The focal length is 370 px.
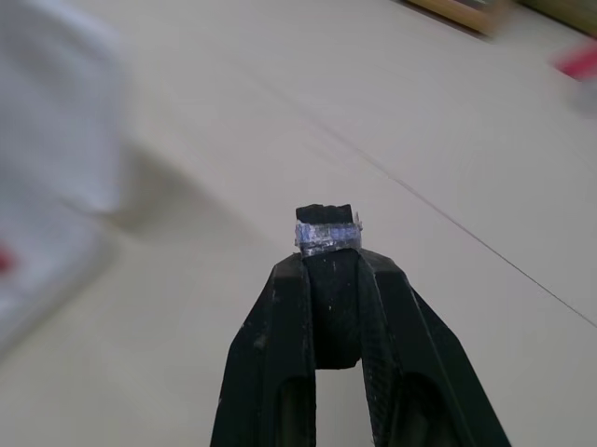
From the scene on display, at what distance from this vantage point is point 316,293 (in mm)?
84

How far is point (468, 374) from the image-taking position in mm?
62

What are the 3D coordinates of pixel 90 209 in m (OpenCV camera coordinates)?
(-0.119, -0.009, 0.215)

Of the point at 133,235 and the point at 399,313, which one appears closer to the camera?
the point at 399,313

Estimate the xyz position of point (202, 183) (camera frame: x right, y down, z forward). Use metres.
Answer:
(-0.060, -0.027, 0.244)

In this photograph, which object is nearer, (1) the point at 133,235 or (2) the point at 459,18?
(1) the point at 133,235

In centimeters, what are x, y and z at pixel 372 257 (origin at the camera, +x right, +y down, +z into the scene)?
(1.8, 0.8, 8.7)

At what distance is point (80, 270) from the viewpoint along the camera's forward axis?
196 millimetres

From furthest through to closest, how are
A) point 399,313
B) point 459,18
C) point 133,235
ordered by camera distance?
point 459,18, point 133,235, point 399,313

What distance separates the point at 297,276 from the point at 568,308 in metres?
0.25

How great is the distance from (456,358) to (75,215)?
21.6cm

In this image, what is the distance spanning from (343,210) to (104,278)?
155 mm

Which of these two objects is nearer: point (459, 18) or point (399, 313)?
point (399, 313)

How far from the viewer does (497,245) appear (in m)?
0.27

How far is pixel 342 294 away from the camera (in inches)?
3.31

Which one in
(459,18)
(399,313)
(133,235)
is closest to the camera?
(399,313)

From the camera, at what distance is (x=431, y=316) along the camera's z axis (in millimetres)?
71

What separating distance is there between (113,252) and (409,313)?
7.20 inches

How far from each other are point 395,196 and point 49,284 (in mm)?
227

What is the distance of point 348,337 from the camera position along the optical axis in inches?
3.25

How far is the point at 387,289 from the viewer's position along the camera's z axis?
0.07 metres

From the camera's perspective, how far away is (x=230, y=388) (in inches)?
2.38

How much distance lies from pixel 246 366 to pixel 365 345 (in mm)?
28
